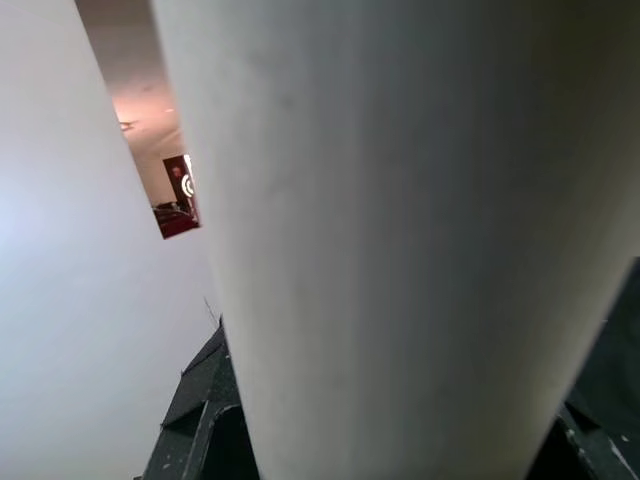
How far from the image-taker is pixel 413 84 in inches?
1.54

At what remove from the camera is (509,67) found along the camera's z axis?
1.46 inches

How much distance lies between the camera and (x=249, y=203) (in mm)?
50

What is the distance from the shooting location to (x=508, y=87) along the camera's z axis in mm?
38

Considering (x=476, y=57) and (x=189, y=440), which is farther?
(x=189, y=440)

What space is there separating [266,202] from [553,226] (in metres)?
0.032

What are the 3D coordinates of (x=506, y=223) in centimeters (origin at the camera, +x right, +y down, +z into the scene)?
(2.0, -0.1, 4.3)

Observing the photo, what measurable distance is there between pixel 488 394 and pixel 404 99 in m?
0.041

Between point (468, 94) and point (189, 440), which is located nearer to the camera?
point (468, 94)

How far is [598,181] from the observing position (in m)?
0.042

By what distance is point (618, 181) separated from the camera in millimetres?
43

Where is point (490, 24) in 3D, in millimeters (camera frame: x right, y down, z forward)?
(15, -19, 36)

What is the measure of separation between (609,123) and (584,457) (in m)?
0.050

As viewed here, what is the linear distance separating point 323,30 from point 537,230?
0.031m

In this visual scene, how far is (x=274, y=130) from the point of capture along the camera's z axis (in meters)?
0.045

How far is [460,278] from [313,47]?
0.098ft

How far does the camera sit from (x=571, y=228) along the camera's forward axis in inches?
1.74

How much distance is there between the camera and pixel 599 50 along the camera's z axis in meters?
0.037

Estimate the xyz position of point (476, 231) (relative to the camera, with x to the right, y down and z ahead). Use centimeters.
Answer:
(1.7, 0.0, 4.4)
